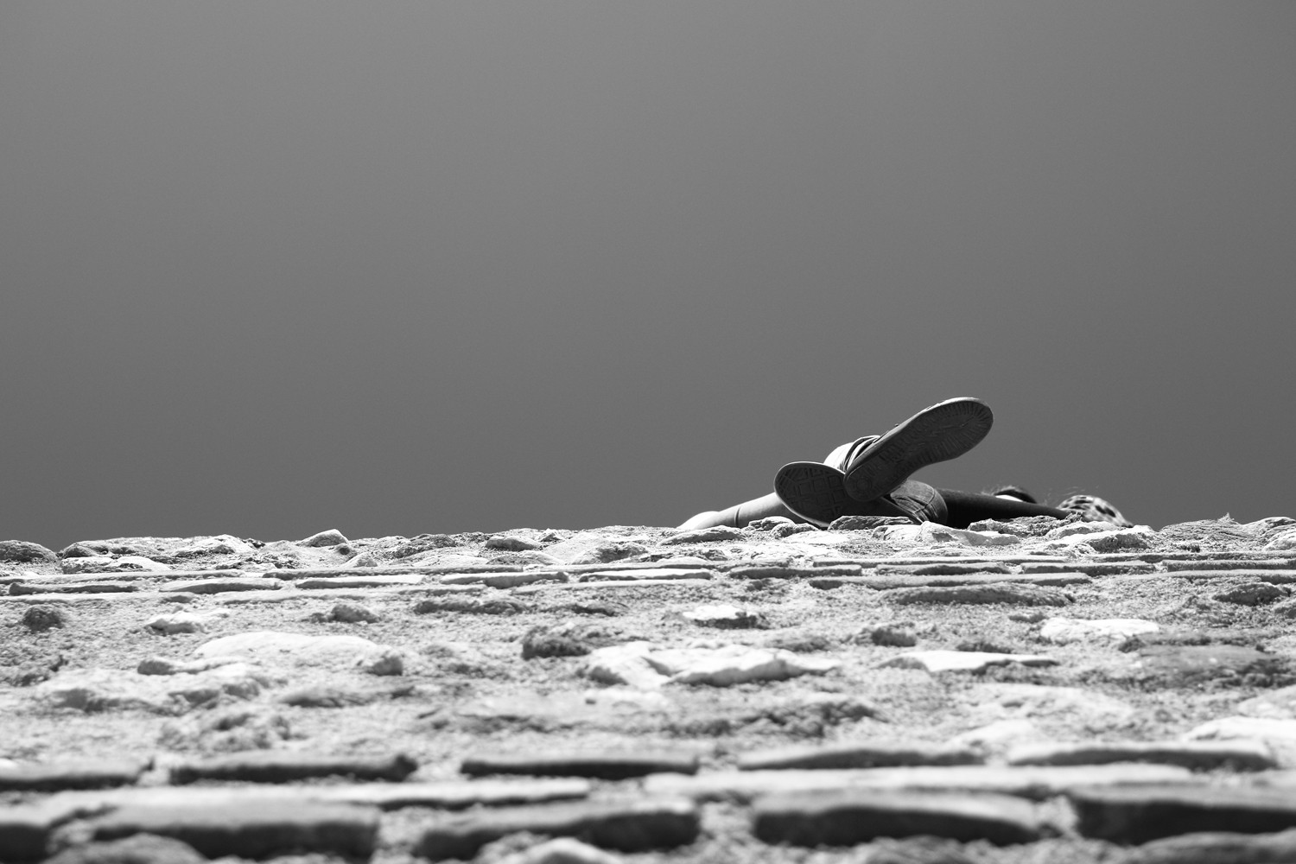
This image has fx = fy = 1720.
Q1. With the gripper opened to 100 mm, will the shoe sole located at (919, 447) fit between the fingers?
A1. yes

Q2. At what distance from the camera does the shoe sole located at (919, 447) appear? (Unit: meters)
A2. 2.778 m

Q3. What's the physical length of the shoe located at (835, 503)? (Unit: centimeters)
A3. 28.8 cm

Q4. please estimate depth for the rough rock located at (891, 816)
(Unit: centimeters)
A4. 118.3 cm

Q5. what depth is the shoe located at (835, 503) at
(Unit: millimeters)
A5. 2842 mm

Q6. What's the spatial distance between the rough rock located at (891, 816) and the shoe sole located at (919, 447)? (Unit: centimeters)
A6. 163.6 cm

